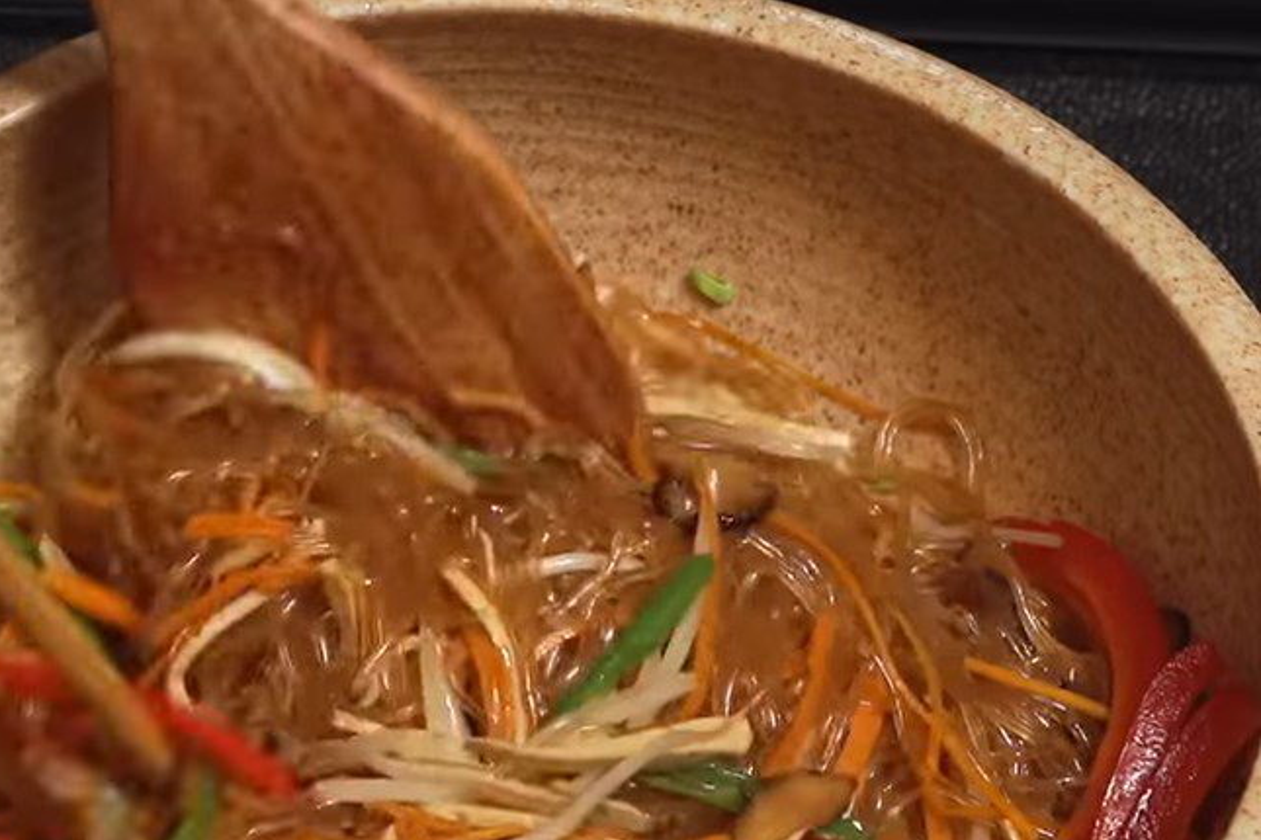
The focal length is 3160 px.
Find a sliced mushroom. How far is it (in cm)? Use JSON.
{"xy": [790, 809], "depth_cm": 51.7}
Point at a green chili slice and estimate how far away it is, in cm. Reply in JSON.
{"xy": [640, 633], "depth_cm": 54.1}
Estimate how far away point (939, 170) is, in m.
0.570
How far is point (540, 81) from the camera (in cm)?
59.1
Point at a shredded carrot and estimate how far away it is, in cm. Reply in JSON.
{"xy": [896, 674], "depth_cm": 54.6}
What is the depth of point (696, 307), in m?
0.612
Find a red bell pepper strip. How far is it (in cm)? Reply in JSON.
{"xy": [157, 702], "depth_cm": 48.0}
